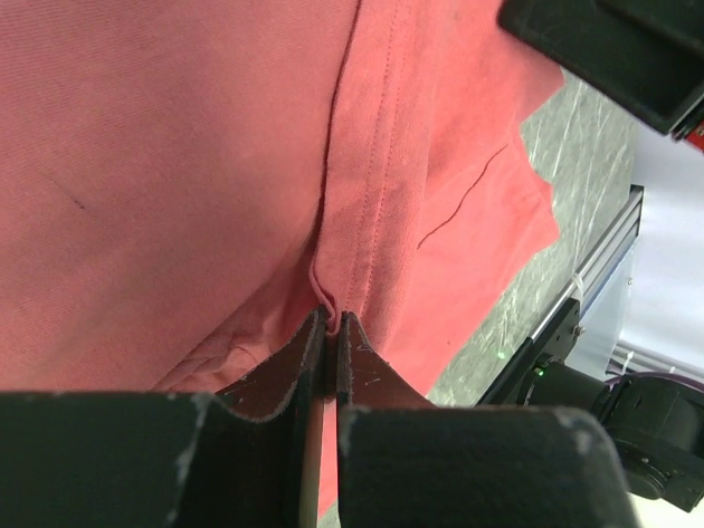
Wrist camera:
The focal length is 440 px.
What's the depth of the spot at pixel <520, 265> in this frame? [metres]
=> approx. 0.311 metres
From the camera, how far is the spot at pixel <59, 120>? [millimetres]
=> approx. 103 millimetres
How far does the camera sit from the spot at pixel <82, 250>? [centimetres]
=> approx. 11.5 centimetres
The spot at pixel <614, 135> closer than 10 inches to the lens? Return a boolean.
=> false
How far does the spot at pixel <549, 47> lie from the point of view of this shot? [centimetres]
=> approx. 16.4 centimetres
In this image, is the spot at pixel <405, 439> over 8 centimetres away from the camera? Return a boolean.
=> false
